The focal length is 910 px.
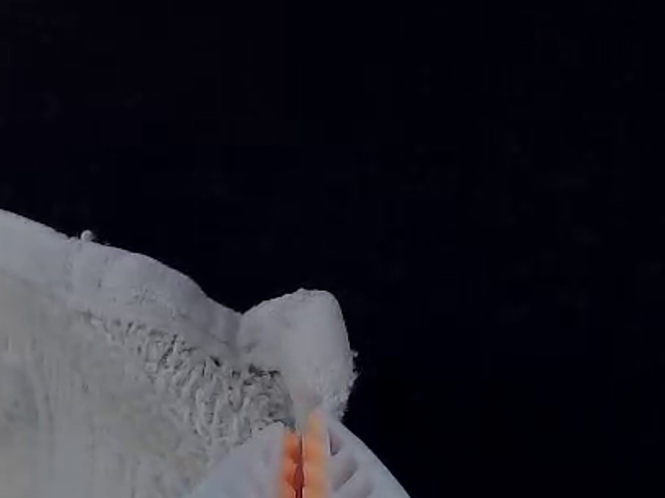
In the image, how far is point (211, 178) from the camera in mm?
228

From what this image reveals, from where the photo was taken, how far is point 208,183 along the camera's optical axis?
22.8 centimetres

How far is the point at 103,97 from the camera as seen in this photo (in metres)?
0.251

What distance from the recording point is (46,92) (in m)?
0.260

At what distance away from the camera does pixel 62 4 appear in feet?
0.895

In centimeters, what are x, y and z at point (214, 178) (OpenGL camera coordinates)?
(-3.0, 1.8, -22.8)

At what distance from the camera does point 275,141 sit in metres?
0.227

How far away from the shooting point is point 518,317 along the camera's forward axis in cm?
19.2

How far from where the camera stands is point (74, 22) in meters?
0.268

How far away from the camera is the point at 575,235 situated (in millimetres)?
195

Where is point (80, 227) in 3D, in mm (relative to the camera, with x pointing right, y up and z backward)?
(-67, 6, -235)
